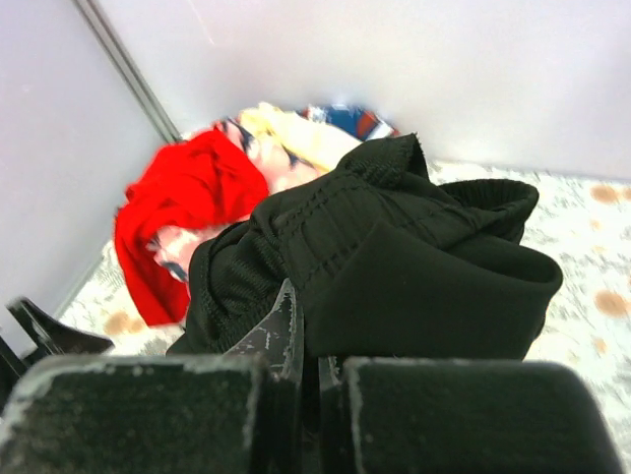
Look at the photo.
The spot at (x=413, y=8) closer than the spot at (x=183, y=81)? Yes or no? yes
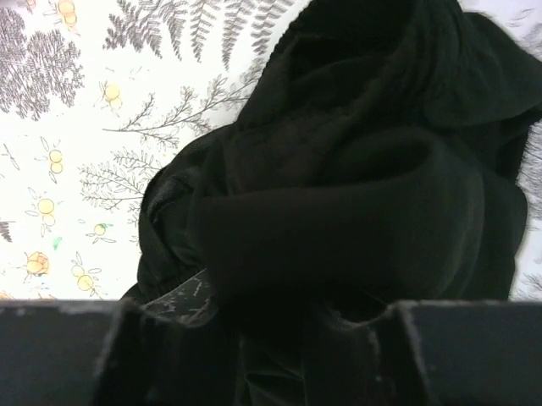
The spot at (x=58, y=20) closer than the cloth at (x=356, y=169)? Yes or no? no
